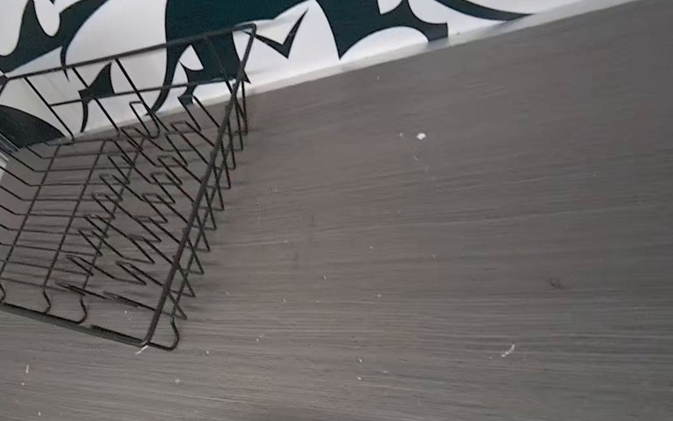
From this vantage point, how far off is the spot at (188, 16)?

around 56 centimetres

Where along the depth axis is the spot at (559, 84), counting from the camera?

around 49 centimetres

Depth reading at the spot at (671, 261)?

around 39 centimetres

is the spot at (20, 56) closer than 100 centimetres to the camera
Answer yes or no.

yes

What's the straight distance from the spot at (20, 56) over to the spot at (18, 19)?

around 7 centimetres

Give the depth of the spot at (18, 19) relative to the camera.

around 56 centimetres

